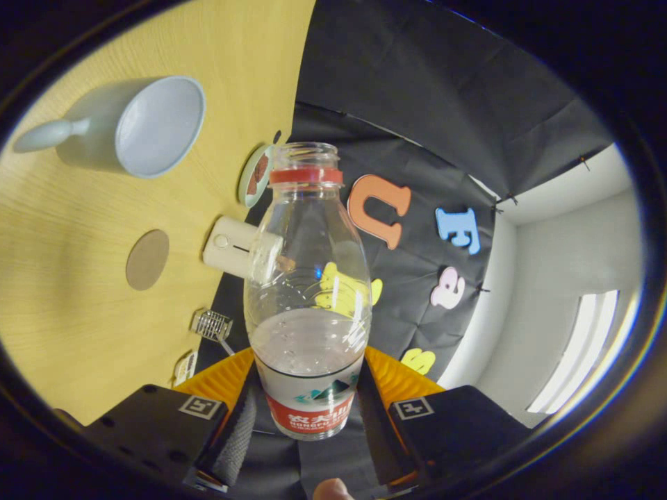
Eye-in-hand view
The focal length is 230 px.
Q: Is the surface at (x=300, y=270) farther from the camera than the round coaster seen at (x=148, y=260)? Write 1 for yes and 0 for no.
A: 0
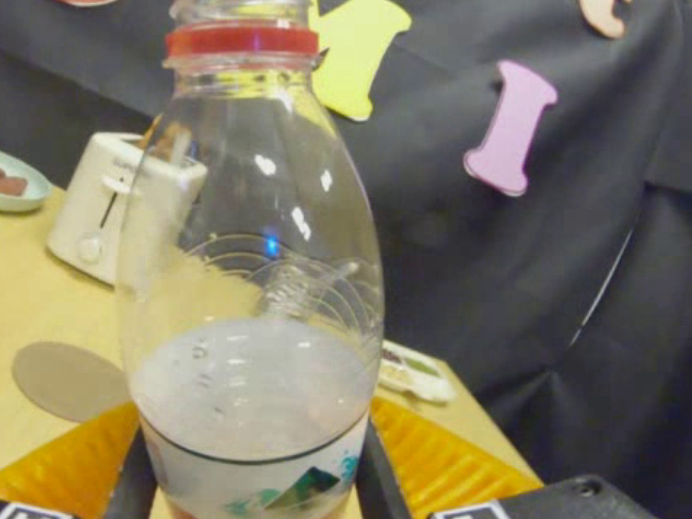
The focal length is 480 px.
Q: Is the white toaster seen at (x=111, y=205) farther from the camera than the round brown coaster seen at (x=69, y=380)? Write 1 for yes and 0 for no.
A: 1
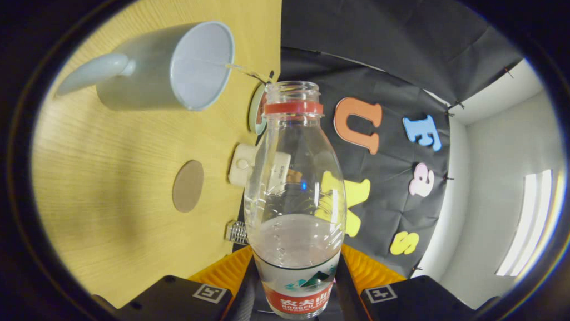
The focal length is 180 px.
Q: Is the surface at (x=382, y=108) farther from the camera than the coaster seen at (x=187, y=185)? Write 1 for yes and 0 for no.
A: 1
